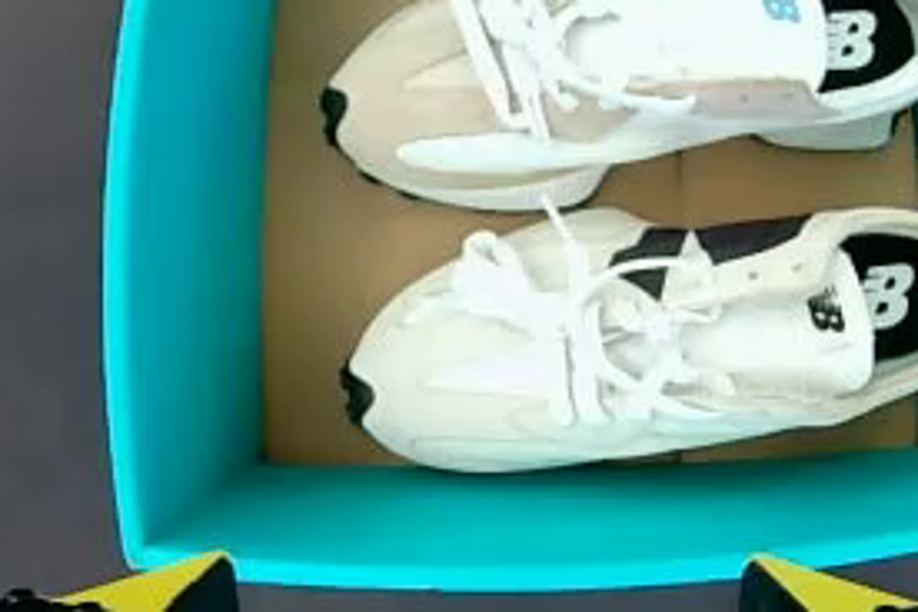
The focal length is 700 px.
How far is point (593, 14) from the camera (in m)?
0.25
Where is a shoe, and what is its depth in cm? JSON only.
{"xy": [593, 334], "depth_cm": 24.7}
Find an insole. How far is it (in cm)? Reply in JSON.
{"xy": [903, 274], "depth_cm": 28.9}
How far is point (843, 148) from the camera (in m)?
0.33
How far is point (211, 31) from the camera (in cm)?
25.3
